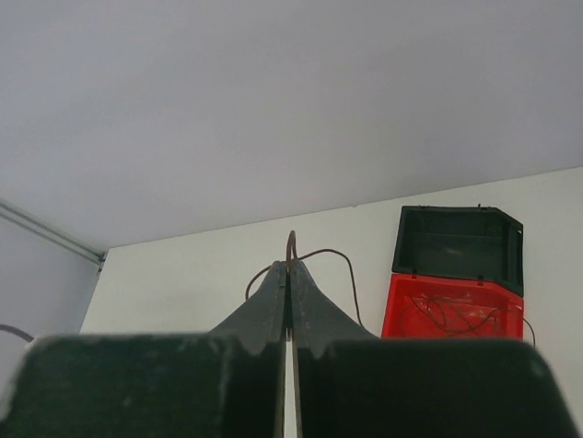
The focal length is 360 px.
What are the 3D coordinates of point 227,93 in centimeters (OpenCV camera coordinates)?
(-9.2, -18.1, 52.0)

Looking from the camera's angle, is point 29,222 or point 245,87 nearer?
point 245,87

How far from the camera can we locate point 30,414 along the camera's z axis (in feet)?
0.10

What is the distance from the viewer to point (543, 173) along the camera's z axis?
2.019 ft

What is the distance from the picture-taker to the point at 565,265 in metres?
0.53

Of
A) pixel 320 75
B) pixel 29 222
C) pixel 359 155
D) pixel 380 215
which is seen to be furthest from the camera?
pixel 29 222

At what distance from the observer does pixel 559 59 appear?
0.44 metres

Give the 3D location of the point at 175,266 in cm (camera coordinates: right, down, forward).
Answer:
(-27.6, 11.4, 85.3)

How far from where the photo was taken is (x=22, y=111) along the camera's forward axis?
1.871 feet

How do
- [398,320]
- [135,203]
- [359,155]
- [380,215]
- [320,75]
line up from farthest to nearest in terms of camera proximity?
[135,203] > [380,215] > [359,155] > [398,320] > [320,75]

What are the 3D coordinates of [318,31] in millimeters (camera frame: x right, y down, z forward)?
(32, -225, 433)

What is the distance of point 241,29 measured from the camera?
1.430ft

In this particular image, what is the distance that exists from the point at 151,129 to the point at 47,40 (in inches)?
6.83

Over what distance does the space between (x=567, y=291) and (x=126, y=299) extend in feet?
2.88

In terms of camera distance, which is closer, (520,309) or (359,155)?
(520,309)

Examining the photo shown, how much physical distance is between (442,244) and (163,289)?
0.61 meters

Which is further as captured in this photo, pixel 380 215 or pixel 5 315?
pixel 5 315

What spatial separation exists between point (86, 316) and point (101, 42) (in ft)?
2.30

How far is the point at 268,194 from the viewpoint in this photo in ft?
2.37

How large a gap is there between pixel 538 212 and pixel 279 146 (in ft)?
1.45

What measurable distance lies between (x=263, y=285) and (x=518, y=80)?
1.685ft

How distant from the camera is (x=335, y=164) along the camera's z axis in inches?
25.04

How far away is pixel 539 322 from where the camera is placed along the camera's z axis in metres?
0.51
